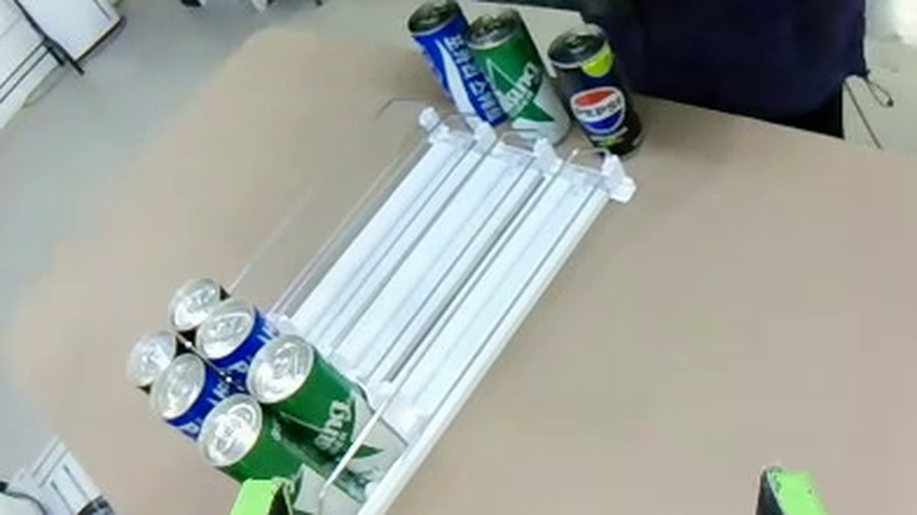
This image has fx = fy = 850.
From the camera's viewpoint, the farther of the green can at (x=326, y=413) and the rack at (x=419, y=286) is the rack.
The true width of the Pepsi can at (x=593, y=80) is 5 centimeters.
Straight-line distance, the rack at (x=419, y=286) to the green can at (x=326, y=413): 20 centimeters.
